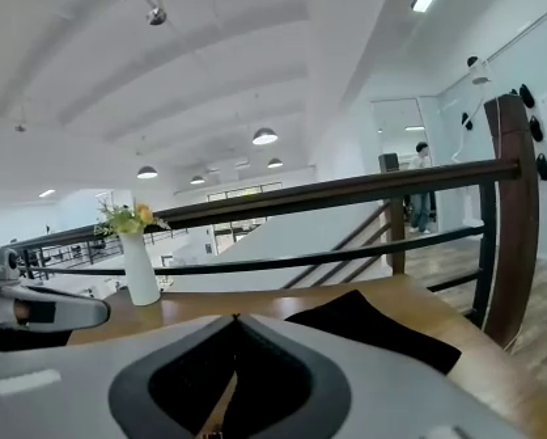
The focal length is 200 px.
From the lens, the spot at (x=276, y=228) is about 2.19 metres away.
The distance from the camera to the spot at (x=389, y=180) is 0.63 metres.
Relative to the camera, the spot at (x=183, y=114) sits at a depth of 4.23 metres.
In this image, the depth of the spot at (x=372, y=283) is roughly 0.55 metres.
The camera sees the spot at (x=84, y=133) at a depth of 3.51 metres.
The estimated depth of the spot at (x=270, y=93) from the camera is 4.23 metres.
